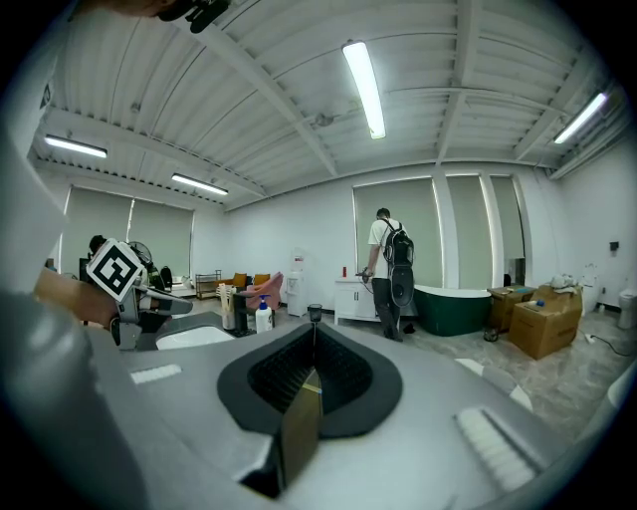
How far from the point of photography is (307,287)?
297.7cm

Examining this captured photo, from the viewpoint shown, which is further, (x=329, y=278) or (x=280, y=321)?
(x=329, y=278)

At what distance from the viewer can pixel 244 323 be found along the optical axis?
612mm

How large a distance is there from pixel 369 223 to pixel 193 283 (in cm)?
452.1

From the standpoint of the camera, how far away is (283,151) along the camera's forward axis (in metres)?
2.193

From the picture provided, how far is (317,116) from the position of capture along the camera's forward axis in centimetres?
123.5

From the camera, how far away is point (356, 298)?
2.100m

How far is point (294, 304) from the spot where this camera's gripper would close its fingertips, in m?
2.793

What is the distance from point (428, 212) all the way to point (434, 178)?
0.636m

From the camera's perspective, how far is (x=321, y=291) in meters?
2.841

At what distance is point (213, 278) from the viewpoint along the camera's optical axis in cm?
385.8

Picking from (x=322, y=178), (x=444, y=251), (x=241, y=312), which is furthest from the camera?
(x=322, y=178)

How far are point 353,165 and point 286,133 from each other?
1325mm

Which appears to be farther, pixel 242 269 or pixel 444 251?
pixel 242 269

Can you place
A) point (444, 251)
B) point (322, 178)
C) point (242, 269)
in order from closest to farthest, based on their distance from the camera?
point (444, 251) < point (322, 178) < point (242, 269)

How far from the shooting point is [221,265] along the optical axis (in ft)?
13.610

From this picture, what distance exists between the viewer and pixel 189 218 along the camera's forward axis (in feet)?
11.401

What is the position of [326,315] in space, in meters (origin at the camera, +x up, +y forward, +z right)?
(-1.187, 2.650, 0.218)

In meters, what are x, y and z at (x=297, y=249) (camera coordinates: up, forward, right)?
(0.030, 2.860, -0.346)

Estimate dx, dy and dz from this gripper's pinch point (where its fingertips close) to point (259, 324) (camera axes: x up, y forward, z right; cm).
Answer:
(-21.1, 38.7, -19.4)

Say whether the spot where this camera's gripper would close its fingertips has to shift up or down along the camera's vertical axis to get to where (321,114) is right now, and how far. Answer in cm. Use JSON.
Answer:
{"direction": "up", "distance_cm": 143.7}

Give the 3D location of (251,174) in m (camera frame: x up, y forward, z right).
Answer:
(1.568, 2.772, -1.311)

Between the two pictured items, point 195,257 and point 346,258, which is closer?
point 346,258

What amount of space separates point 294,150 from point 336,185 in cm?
110.8

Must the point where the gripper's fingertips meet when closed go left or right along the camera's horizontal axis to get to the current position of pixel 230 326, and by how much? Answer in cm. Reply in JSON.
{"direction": "left", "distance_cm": 38.3}

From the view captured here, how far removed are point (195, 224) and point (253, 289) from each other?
291.3 centimetres

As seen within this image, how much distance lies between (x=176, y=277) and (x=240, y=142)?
3665mm
